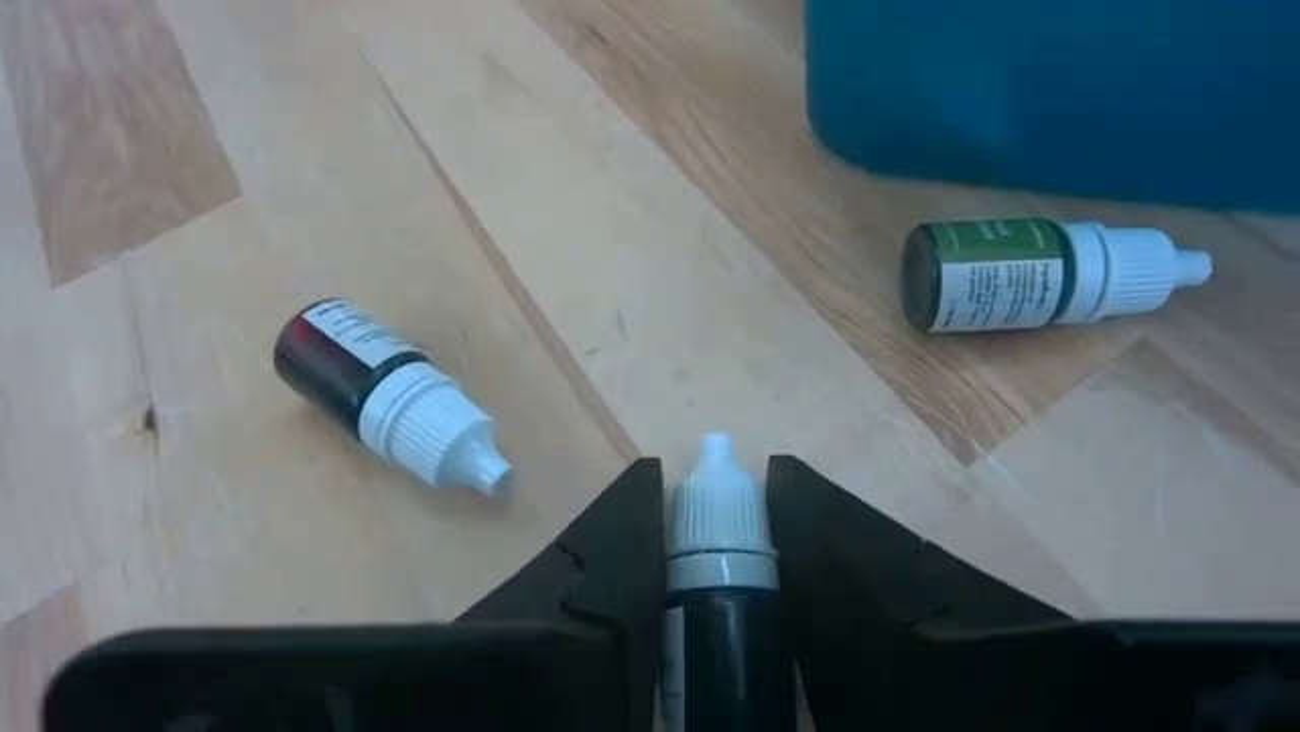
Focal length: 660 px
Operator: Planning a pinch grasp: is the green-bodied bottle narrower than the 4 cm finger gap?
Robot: Yes.
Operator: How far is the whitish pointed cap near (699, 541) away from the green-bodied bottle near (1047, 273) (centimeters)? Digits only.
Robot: 7.2
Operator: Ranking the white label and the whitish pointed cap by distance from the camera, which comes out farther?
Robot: white label
